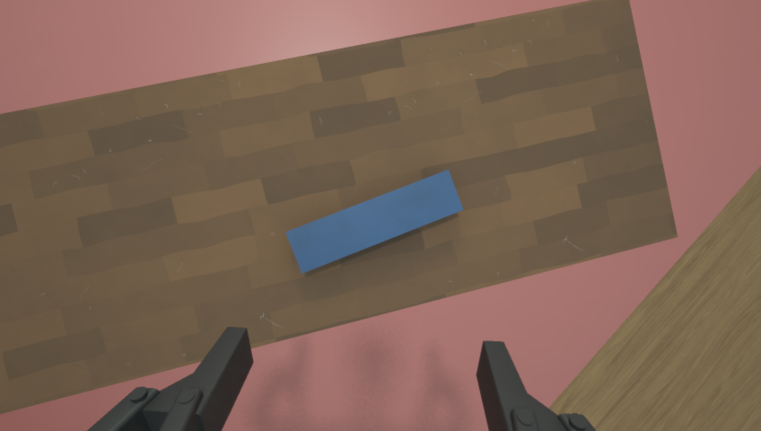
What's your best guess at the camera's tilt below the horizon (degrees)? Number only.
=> 85
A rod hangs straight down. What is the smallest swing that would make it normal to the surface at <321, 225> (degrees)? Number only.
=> 0
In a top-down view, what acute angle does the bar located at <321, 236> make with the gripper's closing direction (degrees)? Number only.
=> 23
